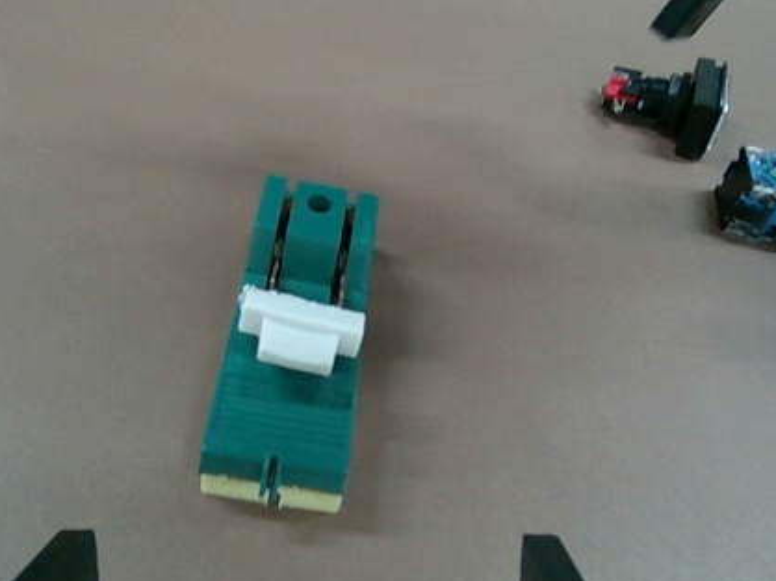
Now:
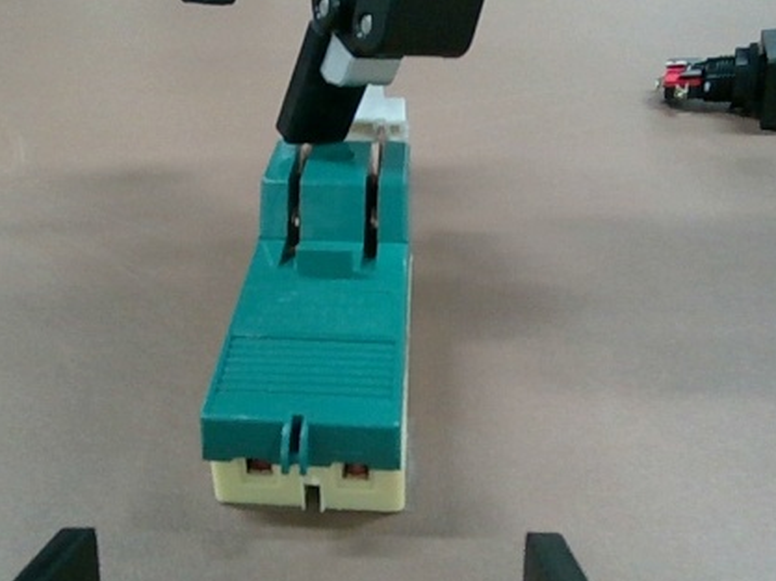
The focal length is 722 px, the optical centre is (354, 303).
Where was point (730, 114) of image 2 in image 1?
[653, 131]
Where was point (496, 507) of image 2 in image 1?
[405, 513]
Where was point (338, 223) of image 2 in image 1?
[313, 268]
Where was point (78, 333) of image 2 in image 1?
[77, 314]
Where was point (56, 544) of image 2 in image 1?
on the gripper
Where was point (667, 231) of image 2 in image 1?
[574, 262]
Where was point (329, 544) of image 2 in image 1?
[284, 534]
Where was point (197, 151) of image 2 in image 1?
[175, 105]
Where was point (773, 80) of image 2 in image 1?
[693, 118]
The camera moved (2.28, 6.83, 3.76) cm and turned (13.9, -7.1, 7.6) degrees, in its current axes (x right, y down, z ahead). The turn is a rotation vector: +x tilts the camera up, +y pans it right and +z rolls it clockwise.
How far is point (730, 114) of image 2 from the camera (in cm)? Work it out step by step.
In image 1: (653, 131)
Lens distortion: small
Corrected for the turn = (653, 131) rotated by (-13.9, 7.1, -7.6) degrees = (736, 260)
Parallax in y = 260 − 114 = 146 px
Pixels from centre = 260 − 303 = -43 px
Depth = (focal length × move down − pixels from centre × move ahead) ÷ parallax = (722 × 6.83 − (-43) × 3.76) ÷ 146 = (4931.26 − (-161.68)) ÷ 146 = 5092.94 ÷ 146 = 34.9 cm
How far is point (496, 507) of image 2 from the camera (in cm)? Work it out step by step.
In image 1: (405, 513)
Lens distortion: small
Corrected for the turn = (405, 513) rotated by (-13.9, 7.1, -7.6) degrees = (551, 712)
Parallax in y = 712 − 507 = 205 px
Pixels from centre = 712 − 303 = 409 px
Depth = (focal length × move down − pixels from centre × move ahead) ÷ parallax = (722 × 6.83 − 409 × 3.76) ÷ 205 = (4931.26 − 1537.84) ÷ 205 = 3393.42 ÷ 205 = 16.6 cm
